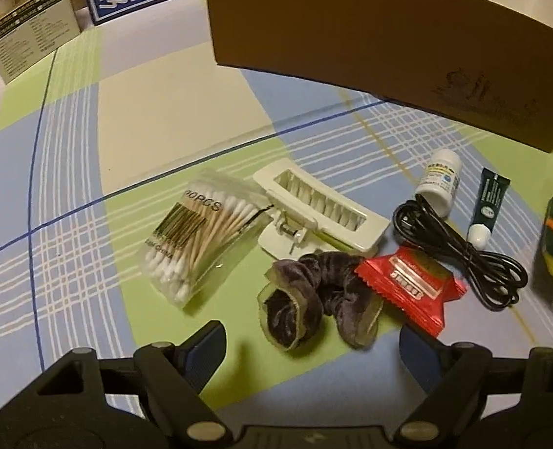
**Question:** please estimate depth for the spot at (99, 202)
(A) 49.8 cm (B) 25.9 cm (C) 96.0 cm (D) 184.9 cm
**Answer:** (B)

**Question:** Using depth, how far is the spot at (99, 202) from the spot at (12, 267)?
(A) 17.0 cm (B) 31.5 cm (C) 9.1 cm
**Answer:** (C)

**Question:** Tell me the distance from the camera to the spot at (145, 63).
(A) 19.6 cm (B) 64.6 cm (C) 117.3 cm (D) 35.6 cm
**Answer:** (D)

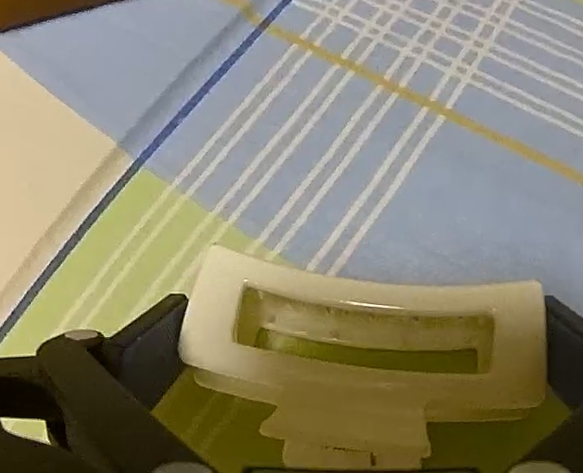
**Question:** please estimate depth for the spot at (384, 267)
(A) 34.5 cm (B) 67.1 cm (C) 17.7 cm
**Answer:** (C)

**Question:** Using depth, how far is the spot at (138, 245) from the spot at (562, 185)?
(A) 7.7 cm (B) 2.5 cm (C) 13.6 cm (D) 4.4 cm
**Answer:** (C)

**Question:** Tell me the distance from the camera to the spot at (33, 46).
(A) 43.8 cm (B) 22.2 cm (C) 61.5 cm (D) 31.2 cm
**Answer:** (B)

